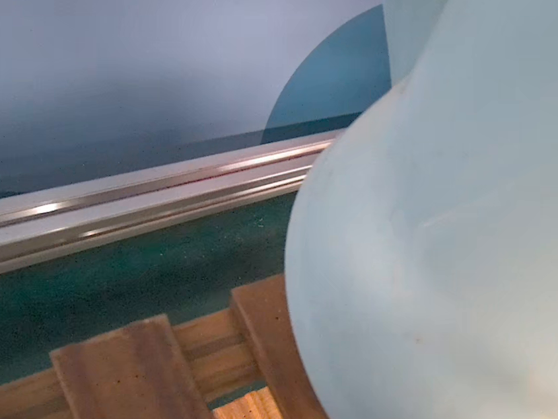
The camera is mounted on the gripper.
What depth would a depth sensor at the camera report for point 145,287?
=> 383 mm
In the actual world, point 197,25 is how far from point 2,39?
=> 101 mm
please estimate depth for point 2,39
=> 304 mm
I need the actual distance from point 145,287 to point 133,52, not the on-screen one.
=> 156 mm
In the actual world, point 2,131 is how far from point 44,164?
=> 33 mm
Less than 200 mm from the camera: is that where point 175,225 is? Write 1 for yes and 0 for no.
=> 0
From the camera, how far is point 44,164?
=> 369 mm
